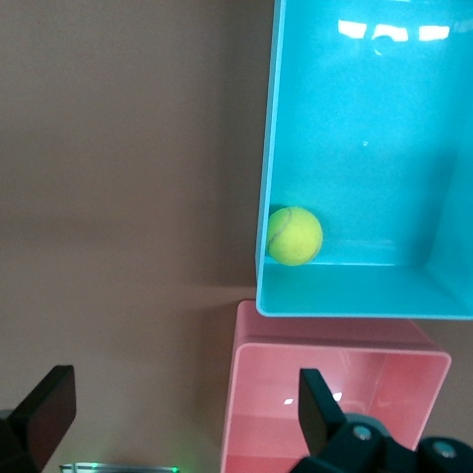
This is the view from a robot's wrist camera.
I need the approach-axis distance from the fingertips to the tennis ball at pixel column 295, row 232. Approximately 9.6 in
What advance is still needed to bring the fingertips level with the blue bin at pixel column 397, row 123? Approximately 10.3 in
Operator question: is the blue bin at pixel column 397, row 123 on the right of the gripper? Yes
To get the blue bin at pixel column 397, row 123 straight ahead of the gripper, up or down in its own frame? Up
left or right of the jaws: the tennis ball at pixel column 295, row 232 Right
